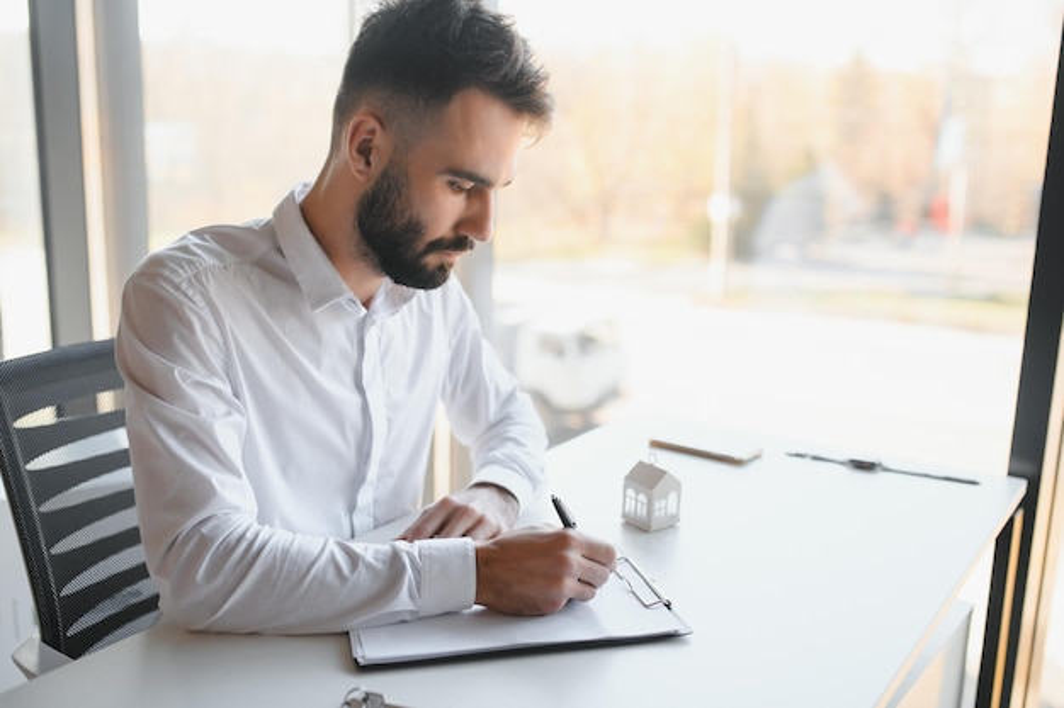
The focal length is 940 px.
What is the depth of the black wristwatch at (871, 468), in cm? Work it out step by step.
Edge pixels: (786, 455), (978, 480)
Real span ≈ 34.9 cm
Apparent span = √((978 − 786)² + (480 − 455)²) = 194 px
Distance = focal length × real span / apparent span = 940 × 34.9 / 194 = 169.1 cm
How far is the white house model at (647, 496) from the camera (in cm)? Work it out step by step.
Edge pixels: (650, 462), (650, 532)
Real span ≈ 10.3 cm
Apparent span = 532 − 462 = 70 px
Distance = focal length × real span / apparent span = 940 × 10.3 / 70 = 138.3 cm
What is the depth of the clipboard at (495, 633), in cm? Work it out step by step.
Edge pixels: (349, 633), (672, 603)
Real span ≈ 36.0 cm
Apparent span = √((672 − 349)² + (633 − 603)²) = 324 px
Distance = focal length × real span / apparent span = 940 × 36.0 / 324 = 104.4 cm
